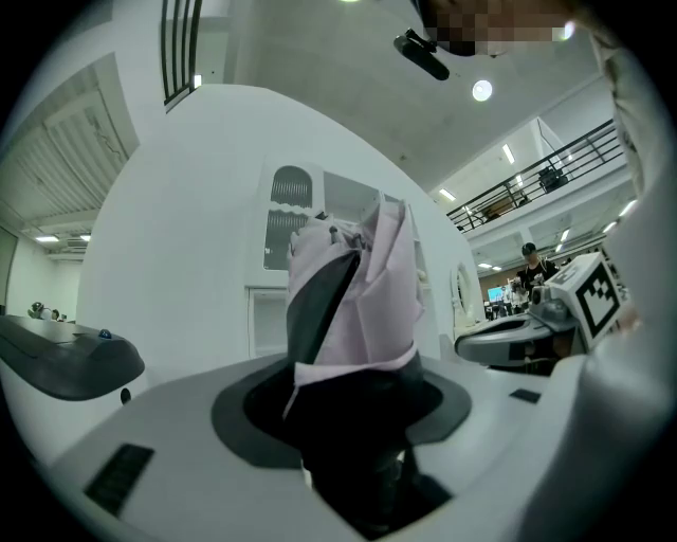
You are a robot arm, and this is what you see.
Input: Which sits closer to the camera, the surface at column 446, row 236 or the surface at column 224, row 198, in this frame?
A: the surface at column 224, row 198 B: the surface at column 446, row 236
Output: A
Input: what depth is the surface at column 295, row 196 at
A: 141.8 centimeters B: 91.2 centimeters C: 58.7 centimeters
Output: C
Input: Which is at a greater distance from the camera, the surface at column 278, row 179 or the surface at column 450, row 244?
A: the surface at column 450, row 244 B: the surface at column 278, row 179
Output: A
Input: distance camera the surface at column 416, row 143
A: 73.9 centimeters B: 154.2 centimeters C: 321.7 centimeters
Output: C
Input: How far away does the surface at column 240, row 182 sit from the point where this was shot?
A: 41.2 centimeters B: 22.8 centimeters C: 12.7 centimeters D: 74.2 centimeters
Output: D
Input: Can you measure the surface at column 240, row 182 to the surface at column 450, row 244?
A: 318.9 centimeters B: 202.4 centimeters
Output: B
